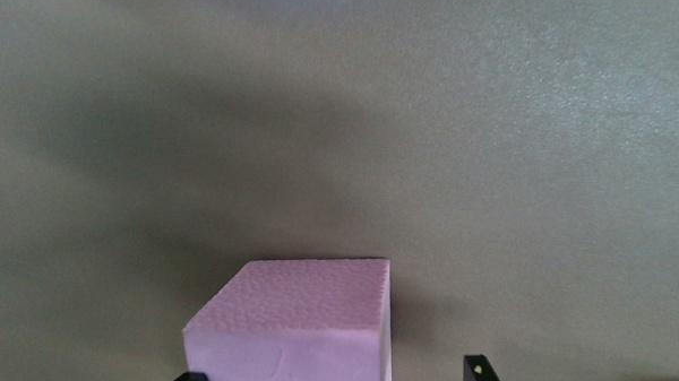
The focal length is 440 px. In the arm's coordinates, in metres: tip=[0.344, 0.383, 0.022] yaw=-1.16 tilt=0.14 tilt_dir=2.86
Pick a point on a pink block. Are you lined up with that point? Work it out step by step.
Pink block: at (290, 343)
Spot straight below the gripper: (336, 362)
Error right in the image ≈ -0.008 m
Error up in the image ≈ 0.027 m
Image right, in the arm's axes = (cos(yaw), sin(yaw)) = (cos(-1.16), sin(-1.16)) = (0.399, -0.917)
Image up, in the arm's axes = (-sin(yaw), cos(yaw)) = (0.917, 0.399)
Move = error right * image right + error up * image up = -0.008 * (0.399, -0.917) + 0.027 * (0.917, 0.399) = (0.022, 0.018) m
New position = tip + move = (0.344, 0.383) + (0.022, 0.018) = (0.366, 0.401) m
Distance to move = sqrt(0.022^2 + 0.018^2) = 0.028 m
Lined up (within 0.02 m)? 0.028 >= 0.02, so no
